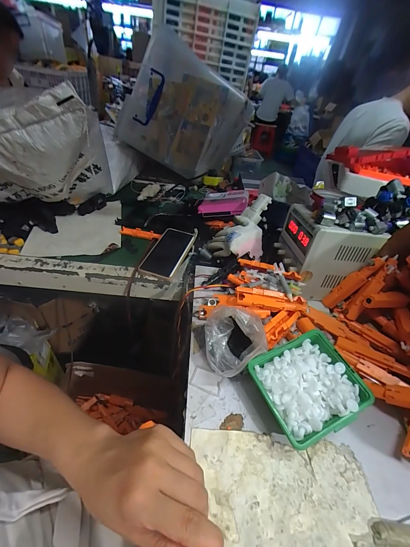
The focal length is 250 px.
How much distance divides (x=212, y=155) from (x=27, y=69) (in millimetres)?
2231

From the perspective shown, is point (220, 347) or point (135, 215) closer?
point (220, 347)

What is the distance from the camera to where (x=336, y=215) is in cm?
41.3

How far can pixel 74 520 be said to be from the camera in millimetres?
301

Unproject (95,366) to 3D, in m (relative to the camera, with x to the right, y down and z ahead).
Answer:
(-0.325, 0.276, 0.756)

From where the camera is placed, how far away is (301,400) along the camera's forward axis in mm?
313

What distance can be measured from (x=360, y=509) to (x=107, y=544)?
288mm

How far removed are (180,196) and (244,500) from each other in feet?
2.438

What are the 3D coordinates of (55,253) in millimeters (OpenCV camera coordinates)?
(-324, -42, 551)

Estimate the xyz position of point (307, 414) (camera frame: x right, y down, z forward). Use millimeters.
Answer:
(121, 167, 301)

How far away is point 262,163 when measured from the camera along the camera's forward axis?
2612 mm

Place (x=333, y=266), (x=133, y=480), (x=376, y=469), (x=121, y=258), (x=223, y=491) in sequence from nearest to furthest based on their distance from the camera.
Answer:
(x=133, y=480) → (x=223, y=491) → (x=376, y=469) → (x=333, y=266) → (x=121, y=258)

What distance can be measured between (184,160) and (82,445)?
829mm

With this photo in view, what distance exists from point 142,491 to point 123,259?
1.496 ft

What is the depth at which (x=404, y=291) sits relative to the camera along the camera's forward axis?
0.436 metres

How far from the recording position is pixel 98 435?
0.244m

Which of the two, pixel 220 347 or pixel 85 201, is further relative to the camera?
pixel 85 201

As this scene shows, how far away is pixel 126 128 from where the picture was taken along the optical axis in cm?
81.9

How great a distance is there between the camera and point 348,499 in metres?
0.283

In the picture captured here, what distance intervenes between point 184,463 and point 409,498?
0.924ft

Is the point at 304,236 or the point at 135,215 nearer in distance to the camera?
the point at 304,236

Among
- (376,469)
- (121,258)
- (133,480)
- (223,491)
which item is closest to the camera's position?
(133,480)

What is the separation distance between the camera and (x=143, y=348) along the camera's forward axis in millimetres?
1061
